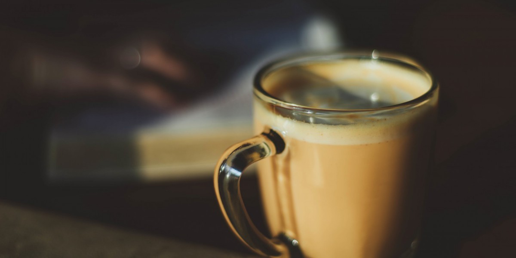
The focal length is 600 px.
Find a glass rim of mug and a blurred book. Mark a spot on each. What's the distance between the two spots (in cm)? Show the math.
Glass rim of mug: at (336, 57), depth ≈ 29.1 cm
Blurred book: at (177, 129), depth ≈ 35.4 cm
Difference in the image plane ≈ 9.3 cm
Depth difference = 35.4 − 29.1 = 6.3 cm
Distance = √(difference in the image plane² + depth difference²) = √(9.3² + 6.3²) = 11.2 cm
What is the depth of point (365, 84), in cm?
29.3
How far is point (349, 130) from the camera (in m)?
0.23
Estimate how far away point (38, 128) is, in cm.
37.9
